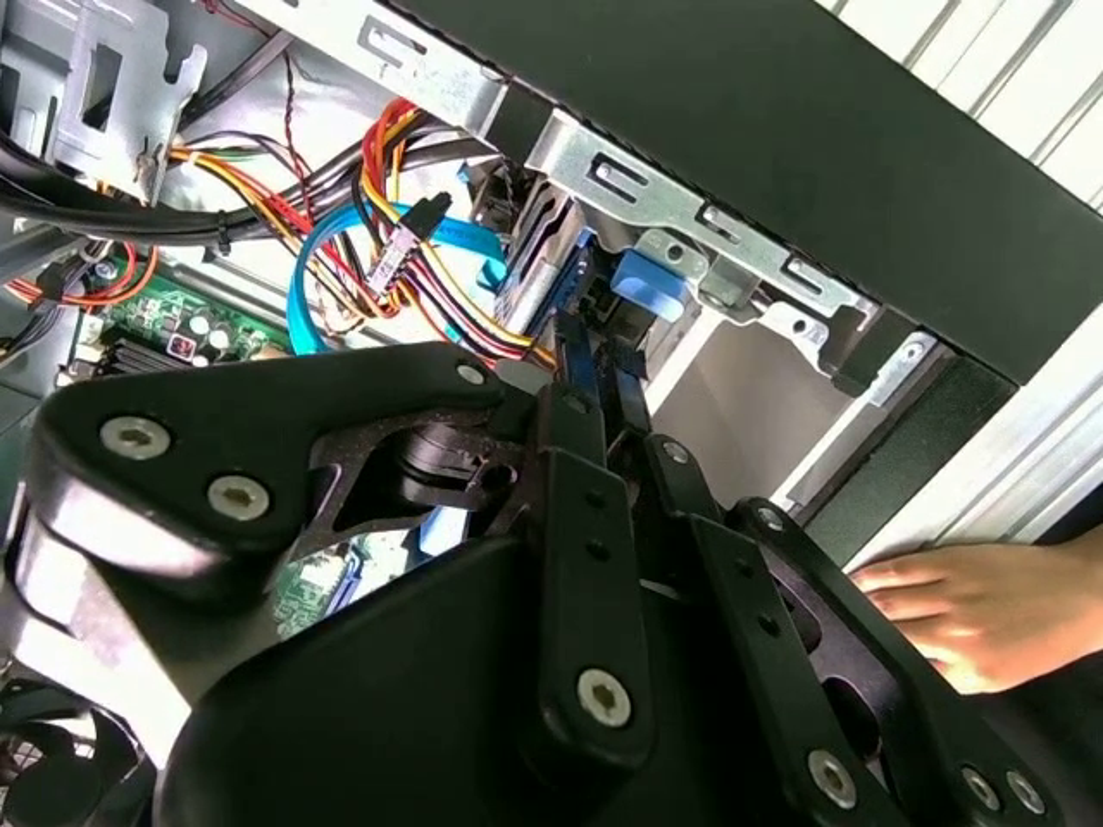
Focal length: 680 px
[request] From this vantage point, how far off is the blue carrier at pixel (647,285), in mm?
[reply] Depth: 153 mm.
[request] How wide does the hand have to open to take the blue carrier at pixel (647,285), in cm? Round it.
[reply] Close to 1 cm.
